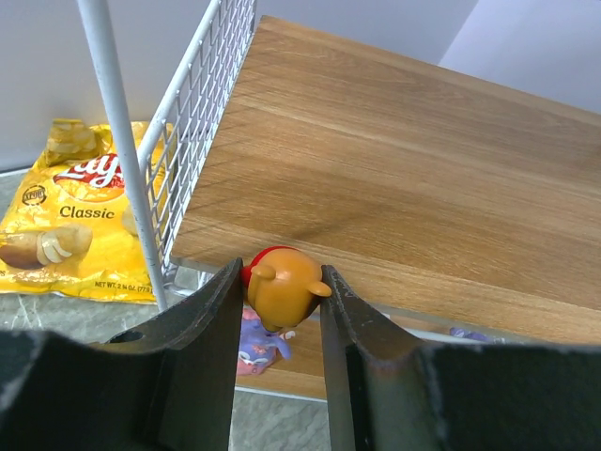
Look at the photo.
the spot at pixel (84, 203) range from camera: 39 cm
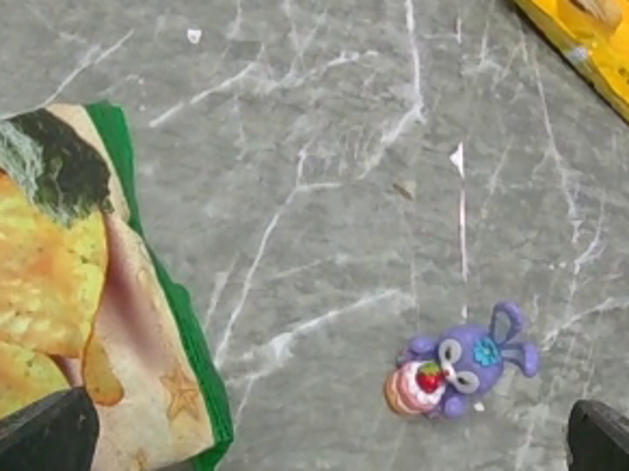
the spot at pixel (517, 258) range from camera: 52 cm
